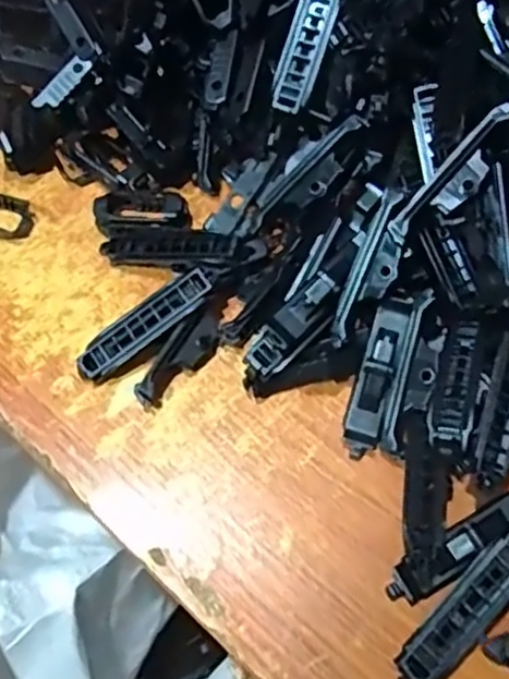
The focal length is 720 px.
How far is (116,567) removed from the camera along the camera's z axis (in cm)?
51.4

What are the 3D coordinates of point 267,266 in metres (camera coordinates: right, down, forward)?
(0.007, -0.039, 0.378)

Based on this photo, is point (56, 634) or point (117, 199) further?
point (56, 634)

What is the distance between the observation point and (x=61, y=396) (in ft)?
1.206

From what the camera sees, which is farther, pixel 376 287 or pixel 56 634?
pixel 56 634

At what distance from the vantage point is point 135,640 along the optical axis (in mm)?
572

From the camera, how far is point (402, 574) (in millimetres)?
329

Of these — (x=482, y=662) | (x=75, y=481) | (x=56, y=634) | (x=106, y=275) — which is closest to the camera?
(x=482, y=662)

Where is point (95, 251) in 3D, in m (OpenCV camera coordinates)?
(-0.087, -0.049, 0.397)

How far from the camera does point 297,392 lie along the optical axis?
1.208 ft

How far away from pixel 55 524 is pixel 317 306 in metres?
0.284

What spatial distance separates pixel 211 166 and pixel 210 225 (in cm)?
4.7

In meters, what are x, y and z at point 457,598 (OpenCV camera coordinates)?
(0.086, 0.109, 0.314)

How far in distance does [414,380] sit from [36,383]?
0.613ft

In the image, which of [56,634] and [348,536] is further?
[56,634]

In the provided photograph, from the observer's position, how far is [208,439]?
0.359 metres

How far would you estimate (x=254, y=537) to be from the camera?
0.341 meters

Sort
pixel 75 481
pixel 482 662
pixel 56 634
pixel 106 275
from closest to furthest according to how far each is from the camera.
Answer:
pixel 482 662 → pixel 75 481 → pixel 106 275 → pixel 56 634

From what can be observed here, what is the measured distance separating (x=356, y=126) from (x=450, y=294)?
0.096 meters

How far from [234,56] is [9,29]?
15.9 cm

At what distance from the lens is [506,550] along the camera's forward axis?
0.313m

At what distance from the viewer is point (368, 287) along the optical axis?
345 millimetres

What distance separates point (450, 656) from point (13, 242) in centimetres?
29.7
